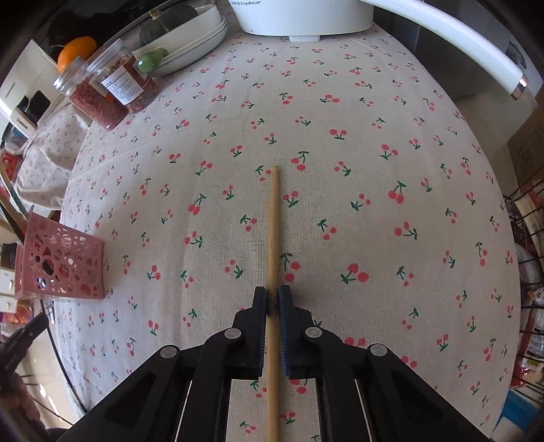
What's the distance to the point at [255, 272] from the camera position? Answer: 0.13 m
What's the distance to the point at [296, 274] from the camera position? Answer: 0.13 m
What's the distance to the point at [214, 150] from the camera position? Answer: 0.16 m
